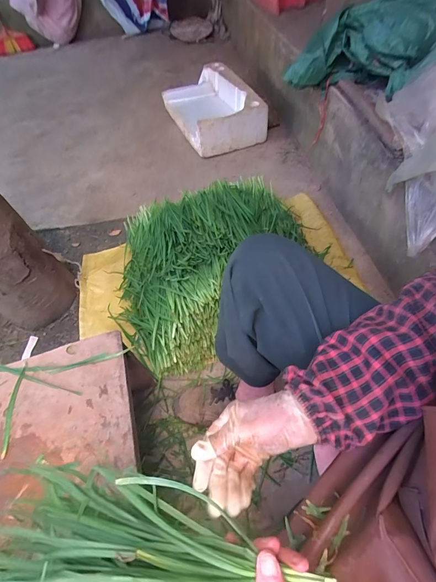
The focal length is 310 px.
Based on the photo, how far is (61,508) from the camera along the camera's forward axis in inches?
12.56

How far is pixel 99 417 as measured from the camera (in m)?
0.541

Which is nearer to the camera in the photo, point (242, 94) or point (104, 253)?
point (104, 253)

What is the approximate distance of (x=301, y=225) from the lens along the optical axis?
1068 millimetres

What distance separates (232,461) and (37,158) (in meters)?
1.747

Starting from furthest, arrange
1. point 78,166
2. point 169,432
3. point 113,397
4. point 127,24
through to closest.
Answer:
point 127,24 → point 78,166 → point 169,432 → point 113,397

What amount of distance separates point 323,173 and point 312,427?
1.252m

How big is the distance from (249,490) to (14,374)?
1.679 feet

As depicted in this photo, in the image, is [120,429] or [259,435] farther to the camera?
[120,429]

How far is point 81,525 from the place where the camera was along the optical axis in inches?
11.79

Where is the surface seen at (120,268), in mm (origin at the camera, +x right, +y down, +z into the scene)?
(-355, -83, 1114)

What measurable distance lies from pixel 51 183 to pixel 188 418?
51.02 inches

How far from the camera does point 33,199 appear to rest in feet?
4.564

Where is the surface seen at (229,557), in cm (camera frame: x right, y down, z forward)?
(1.0, 23.3, 26.9)

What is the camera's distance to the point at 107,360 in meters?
0.597

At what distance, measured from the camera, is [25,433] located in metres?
0.541

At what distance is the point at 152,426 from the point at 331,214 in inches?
38.11

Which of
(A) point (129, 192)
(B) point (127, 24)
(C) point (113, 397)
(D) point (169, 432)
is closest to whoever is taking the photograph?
(C) point (113, 397)

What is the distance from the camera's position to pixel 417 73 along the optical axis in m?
0.775

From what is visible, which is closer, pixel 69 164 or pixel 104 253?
pixel 104 253

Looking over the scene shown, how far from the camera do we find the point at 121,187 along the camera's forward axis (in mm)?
1381

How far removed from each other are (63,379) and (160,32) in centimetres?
254.3

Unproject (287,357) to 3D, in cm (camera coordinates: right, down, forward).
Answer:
(10.4, 10.0, 46.4)
